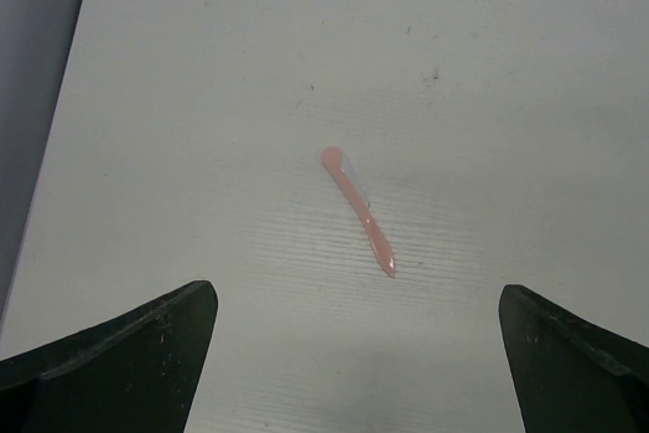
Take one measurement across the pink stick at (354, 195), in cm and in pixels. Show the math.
Actual size ≈ 10.5 cm
Opposite edges: (327, 147), (396, 271)
Size in pixels = √((396 - 327)² + (271 - 147)²) = 142 px
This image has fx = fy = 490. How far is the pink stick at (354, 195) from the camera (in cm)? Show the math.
Distance = focal length × actual size / size in pixels = 490 × 10.5 / 142 = 36.2 cm
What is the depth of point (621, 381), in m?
0.078
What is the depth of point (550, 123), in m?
0.365
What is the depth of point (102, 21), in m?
0.379
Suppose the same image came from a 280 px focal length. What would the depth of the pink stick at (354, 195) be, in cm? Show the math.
Distance = focal length × actual size / size in pixels = 280 × 10.5 / 142 = 20.7 cm
